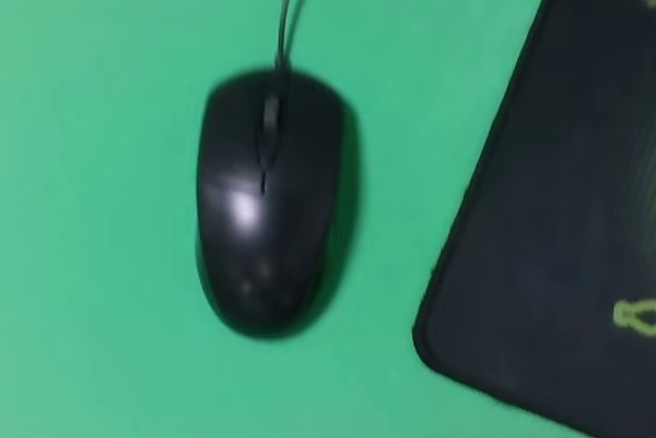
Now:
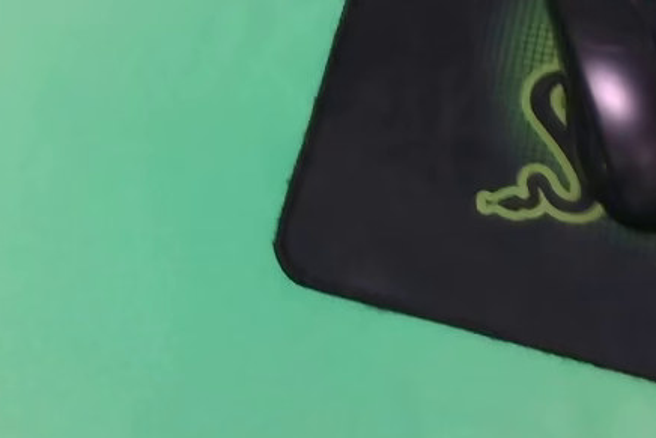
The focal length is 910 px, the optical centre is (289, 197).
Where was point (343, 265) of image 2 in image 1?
[478, 359]
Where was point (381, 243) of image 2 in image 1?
[516, 342]
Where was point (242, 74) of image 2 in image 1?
[400, 153]
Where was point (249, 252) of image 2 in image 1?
[390, 333]
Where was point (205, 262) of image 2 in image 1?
[350, 339]
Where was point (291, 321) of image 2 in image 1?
[423, 405]
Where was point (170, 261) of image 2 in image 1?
[318, 333]
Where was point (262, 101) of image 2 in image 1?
[416, 183]
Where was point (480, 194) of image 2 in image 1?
[618, 305]
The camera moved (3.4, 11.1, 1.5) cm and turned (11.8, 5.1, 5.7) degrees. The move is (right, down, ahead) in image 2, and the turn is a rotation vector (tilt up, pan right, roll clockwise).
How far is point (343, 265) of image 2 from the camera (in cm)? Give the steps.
Same point in image 1: (478, 359)
Lens distortion: small
Corrected for the turn = (478, 359) rotated by (-11.8, -5.1, -5.7) degrees = (428, 541)
Disparity in y = 541 - 265 = 276 px
Pixels from centre = 541 - 197 = 344 px
Depth = (focal length * move down - pixels from centre * move ahead) / disparity = (910 * 11.1 - 344 * 1.5) / 276 = (10101 - 516) / 276 = 9585 / 276 = 34.7 cm
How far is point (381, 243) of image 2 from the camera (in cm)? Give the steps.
Same point in image 1: (516, 342)
Lens distortion: small
Corrected for the turn = (516, 342) rotated by (-11.8, -5.1, -5.7) degrees = (464, 518)
Disparity in y = 518 - 243 = 275 px
Pixels from centre = 518 - 197 = 321 px
Depth = (focal length * move down - pixels from centre * move ahead) / disparity = (910 * 11.1 - 321 * 1.5) / 275 = (10101 - 481.5) / 275 = 9619.5 / 275 = 35.0 cm
